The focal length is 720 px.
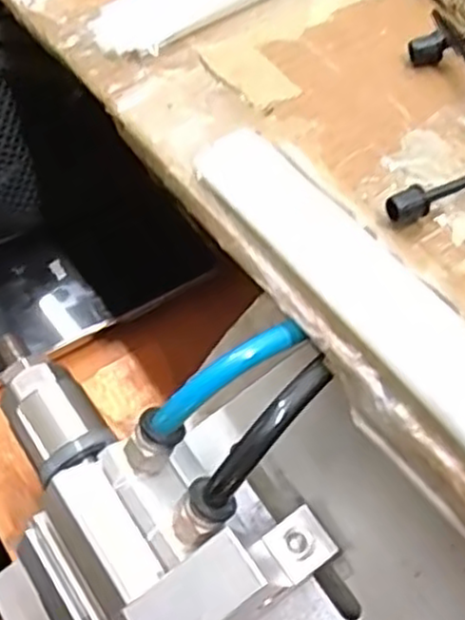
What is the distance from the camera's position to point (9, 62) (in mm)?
346

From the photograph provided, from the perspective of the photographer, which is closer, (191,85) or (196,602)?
(196,602)

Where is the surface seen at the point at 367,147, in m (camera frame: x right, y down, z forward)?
(0.049, -0.058, 0.257)

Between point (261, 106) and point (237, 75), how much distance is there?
0.80 inches

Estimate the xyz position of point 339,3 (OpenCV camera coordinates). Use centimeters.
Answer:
(4.5, -13.1, 30.5)

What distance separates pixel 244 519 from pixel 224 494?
0.065 meters

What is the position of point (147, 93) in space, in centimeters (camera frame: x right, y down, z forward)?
(-3.2, -8.2, 27.6)

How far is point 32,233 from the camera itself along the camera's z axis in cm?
38.9

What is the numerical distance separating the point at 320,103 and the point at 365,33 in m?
0.048

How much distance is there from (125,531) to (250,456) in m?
0.052

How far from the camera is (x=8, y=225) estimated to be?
37.7 centimetres

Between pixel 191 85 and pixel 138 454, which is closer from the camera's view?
pixel 138 454

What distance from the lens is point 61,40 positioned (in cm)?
30.4

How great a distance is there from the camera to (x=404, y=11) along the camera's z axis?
0.992 ft

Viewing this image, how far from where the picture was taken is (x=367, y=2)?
1.006ft

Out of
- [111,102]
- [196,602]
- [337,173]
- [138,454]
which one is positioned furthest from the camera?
[111,102]

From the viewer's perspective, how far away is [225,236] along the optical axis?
0.236 m

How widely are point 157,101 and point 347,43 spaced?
8.3 cm

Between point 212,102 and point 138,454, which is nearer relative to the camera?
point 138,454

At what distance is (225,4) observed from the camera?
30.0 cm

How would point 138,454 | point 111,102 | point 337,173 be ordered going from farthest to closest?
1. point 111,102
2. point 337,173
3. point 138,454

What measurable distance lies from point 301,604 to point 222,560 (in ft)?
0.233

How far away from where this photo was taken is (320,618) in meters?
0.252
